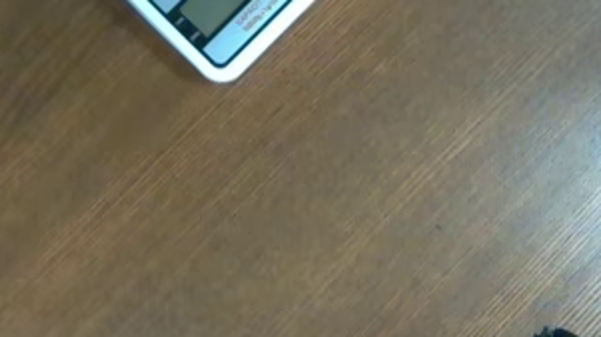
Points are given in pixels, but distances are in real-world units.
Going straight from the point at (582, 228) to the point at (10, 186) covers 11.4 in.
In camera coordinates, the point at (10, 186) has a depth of 12.6 in.
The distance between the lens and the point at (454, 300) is 13.1 in.
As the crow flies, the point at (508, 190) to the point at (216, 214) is 5.8 in.
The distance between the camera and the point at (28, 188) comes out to 12.6 in.
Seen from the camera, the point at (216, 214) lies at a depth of 12.9 in.
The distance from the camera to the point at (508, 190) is 13.4 in.
